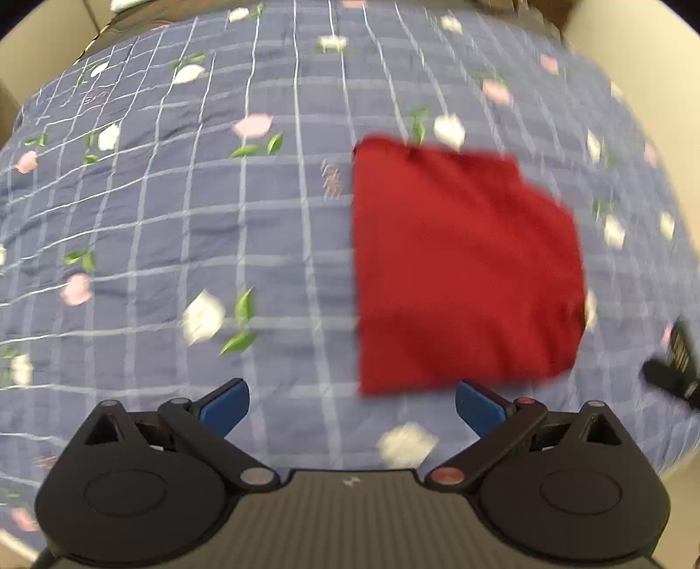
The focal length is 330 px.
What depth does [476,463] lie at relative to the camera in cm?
6.3

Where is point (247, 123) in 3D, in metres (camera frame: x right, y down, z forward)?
(-0.133, -0.227, 0.347)

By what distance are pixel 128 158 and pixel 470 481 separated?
48.5cm

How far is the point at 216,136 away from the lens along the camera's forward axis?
13.44 inches

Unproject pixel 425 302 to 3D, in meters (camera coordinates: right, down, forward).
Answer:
(0.058, -0.002, 0.257)

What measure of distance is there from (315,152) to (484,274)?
0.229 meters

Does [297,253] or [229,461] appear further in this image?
[297,253]

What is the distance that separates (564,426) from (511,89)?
53.8 centimetres

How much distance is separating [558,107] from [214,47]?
59.8cm

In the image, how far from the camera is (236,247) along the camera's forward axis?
30.6 cm

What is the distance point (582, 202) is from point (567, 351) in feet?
0.806

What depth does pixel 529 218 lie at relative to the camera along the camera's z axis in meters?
0.293

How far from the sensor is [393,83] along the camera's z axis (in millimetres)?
374

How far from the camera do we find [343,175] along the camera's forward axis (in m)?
0.336

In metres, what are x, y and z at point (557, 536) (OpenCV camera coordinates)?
(0.035, 0.040, 0.037)

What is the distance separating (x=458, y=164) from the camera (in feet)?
1.033

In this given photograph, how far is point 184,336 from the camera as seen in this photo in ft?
0.915

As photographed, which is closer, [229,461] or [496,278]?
[229,461]

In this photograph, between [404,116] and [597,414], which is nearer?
[597,414]

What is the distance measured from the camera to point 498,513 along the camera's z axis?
1.81 inches

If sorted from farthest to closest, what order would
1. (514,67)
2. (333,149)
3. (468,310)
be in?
(514,67), (333,149), (468,310)

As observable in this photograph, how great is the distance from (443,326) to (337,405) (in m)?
0.112

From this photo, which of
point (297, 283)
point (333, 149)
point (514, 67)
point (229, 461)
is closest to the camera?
point (229, 461)
